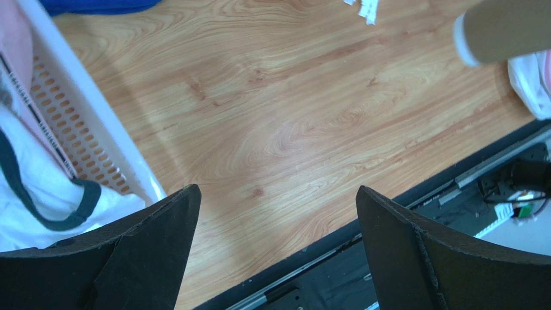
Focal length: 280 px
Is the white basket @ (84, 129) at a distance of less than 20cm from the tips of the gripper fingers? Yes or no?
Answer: No.
